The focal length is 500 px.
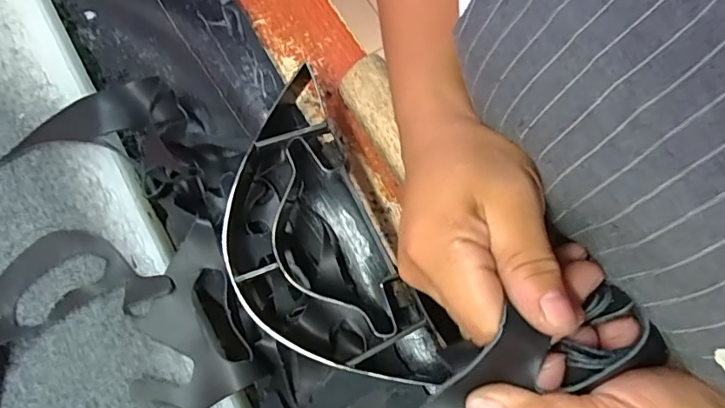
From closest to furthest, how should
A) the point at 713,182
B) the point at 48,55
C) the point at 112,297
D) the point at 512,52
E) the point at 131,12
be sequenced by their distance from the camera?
the point at 713,182 < the point at 512,52 < the point at 112,297 < the point at 48,55 < the point at 131,12

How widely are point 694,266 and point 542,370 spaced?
0.07 metres

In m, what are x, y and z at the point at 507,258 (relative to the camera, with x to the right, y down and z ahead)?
(0.059, 0.022, 0.204)

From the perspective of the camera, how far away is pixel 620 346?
206 mm

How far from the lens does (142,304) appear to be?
366 millimetres

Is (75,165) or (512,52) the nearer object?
(512,52)

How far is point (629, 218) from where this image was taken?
0.574 ft

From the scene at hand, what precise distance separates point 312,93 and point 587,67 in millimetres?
280

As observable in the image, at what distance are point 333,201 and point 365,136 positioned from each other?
0.199ft

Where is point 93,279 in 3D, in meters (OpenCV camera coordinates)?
(-0.199, 0.056, 0.371)

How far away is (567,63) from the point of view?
17.8 centimetres

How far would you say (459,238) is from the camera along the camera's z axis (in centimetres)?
20.5

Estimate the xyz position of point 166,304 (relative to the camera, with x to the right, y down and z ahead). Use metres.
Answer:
(-0.144, 0.074, 0.368)

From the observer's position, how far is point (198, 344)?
14.13 inches

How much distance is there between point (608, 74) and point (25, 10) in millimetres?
460

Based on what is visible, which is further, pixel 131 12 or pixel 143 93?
pixel 131 12

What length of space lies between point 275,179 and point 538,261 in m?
0.26

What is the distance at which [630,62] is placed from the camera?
0.16m

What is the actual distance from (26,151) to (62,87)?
58mm

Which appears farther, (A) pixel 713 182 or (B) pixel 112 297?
(B) pixel 112 297

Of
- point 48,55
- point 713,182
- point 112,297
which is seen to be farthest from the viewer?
point 48,55

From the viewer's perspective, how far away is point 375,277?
1.256 feet

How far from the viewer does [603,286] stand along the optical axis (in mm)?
218
